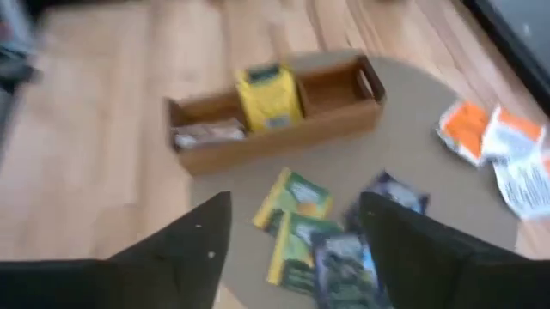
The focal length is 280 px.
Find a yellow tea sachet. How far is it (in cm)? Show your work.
Location: (268, 96)
Opposite edges: (241, 103), (297, 89)
Size in the image = √((297 - 241)² + (103 - 89)²) = 58 px
Real size ≈ 7.0 cm
Distance = focal length · real size / size in the image = 280 · 7.0 / 58 = 33.8 cm
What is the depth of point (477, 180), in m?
0.32
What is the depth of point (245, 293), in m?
0.28
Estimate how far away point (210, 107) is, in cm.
34.8
